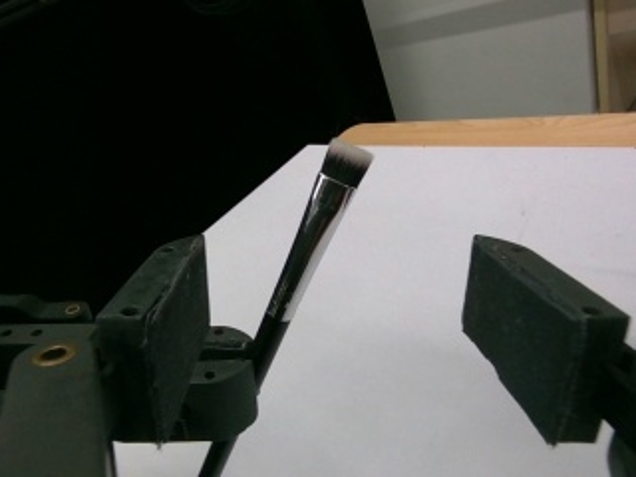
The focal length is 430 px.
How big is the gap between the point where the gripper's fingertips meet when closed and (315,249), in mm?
12

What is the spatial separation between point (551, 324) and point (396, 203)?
0.363m

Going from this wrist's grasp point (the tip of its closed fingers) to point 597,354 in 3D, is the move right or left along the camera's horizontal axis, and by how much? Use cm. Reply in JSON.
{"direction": "right", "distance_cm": 4.0}

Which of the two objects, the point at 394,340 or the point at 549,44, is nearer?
the point at 394,340

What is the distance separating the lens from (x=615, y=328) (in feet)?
0.227

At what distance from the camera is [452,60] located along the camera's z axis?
1.547 m

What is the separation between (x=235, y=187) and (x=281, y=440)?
129.7 centimetres

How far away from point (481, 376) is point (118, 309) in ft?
0.773

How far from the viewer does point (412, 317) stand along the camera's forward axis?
0.310 metres

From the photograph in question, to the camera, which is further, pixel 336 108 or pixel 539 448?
pixel 336 108

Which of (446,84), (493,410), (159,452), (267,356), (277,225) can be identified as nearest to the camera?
(267,356)

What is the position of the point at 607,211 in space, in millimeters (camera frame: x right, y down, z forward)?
(207, -19, 317)

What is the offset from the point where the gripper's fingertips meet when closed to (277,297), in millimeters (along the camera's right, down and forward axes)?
(-14, 9, -2)

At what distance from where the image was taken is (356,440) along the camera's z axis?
0.252m

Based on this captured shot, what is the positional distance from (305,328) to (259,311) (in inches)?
2.26

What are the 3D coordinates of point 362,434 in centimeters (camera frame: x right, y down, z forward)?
(2.6, 11.4, 25.3)

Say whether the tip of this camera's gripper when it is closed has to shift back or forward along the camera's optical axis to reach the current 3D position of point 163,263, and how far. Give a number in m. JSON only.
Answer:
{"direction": "back", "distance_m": 0.028}

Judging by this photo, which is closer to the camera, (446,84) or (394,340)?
(394,340)

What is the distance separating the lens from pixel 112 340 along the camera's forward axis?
0.214 ft

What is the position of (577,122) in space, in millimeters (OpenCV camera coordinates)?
(269, -121, 458)

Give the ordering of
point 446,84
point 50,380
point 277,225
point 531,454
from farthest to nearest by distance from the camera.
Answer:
point 446,84
point 277,225
point 531,454
point 50,380

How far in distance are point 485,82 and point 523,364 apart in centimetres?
163.7

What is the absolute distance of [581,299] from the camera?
7.5 centimetres

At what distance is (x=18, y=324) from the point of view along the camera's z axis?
0.141m

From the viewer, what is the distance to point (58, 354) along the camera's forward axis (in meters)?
0.065

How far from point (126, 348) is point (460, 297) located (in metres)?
0.275

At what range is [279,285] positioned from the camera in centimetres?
11.0
